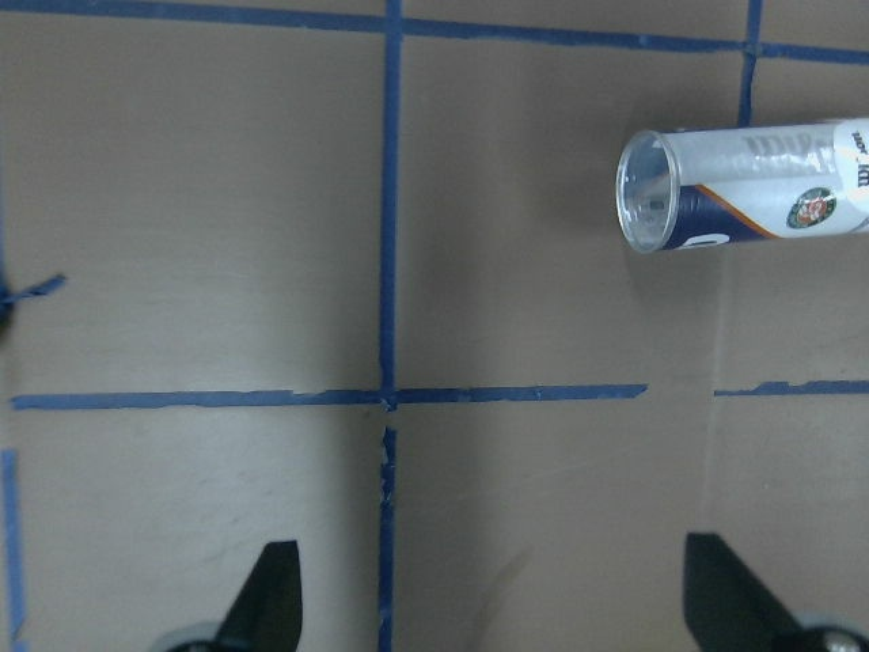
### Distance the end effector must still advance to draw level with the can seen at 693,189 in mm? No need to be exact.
around 196 millimeters

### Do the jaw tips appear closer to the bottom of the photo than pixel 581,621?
no

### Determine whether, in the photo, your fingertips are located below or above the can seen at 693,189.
below

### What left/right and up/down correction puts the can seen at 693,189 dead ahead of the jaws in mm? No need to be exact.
127 millimeters to the right and 114 millimeters up

